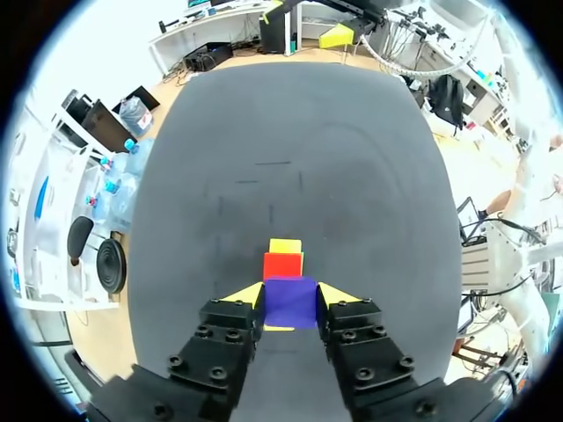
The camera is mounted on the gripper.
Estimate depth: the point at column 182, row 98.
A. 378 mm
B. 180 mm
A
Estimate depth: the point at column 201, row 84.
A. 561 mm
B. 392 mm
B
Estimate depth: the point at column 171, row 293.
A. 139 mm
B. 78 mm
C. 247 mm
C
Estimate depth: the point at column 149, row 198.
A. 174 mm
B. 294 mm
B
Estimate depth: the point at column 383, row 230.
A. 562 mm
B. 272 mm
B
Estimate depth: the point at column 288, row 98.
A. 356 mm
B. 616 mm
A
